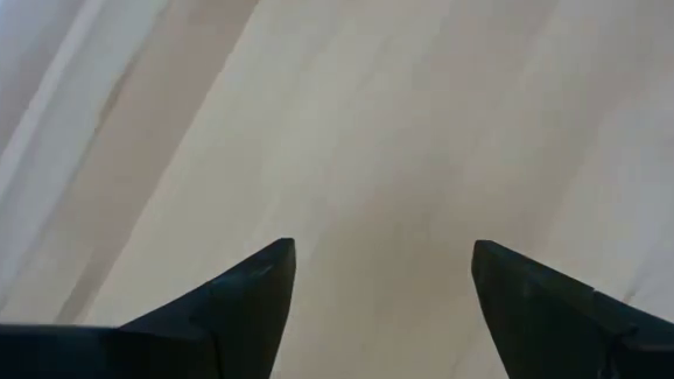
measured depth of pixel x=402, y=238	7.5 inches
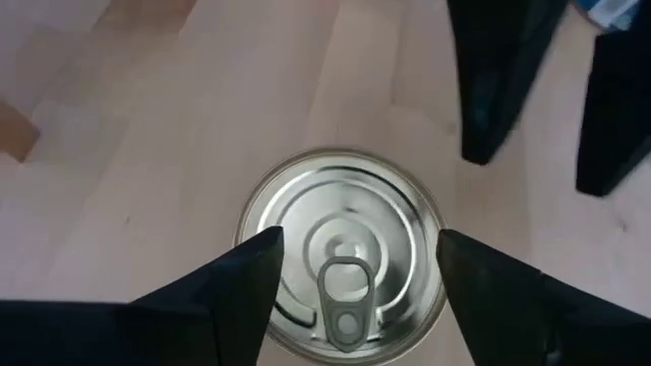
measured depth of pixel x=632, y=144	4.9 inches
